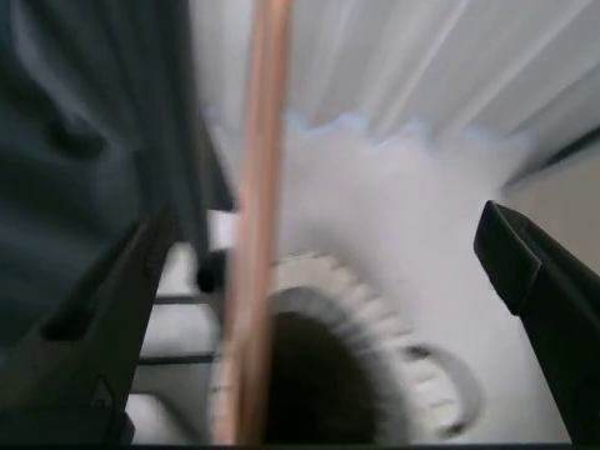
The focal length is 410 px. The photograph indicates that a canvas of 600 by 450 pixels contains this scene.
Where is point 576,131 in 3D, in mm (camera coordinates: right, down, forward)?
(852, -287, 1230)

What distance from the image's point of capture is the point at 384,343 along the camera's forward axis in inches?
28.25

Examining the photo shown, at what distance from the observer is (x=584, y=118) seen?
46.83 inches

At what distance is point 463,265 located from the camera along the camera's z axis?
1199mm

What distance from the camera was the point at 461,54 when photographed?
3.023 ft

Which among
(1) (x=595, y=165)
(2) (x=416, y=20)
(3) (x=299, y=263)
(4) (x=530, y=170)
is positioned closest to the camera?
(3) (x=299, y=263)

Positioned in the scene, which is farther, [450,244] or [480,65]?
[450,244]

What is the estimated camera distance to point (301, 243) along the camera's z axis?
113.9 centimetres

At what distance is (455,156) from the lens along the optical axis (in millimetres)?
1311

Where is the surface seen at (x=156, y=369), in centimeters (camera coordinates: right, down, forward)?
(-34.9, 35.2, 97.2)

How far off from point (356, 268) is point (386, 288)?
10.2 centimetres

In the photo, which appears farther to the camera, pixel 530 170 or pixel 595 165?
pixel 530 170

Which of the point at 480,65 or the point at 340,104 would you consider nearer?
the point at 480,65

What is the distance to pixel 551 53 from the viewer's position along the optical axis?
0.939 m

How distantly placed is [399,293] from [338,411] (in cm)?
36.5

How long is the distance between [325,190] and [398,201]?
22.5 cm

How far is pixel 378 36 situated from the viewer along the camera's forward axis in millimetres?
897

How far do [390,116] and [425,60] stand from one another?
0.773ft

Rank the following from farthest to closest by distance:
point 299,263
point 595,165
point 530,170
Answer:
1. point 530,170
2. point 595,165
3. point 299,263

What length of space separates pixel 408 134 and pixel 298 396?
85.1 cm

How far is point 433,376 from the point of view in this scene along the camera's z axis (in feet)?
2.049

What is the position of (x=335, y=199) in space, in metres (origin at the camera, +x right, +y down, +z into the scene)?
(0.105, -0.076, 1.194)

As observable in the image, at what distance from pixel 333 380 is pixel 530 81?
0.926m
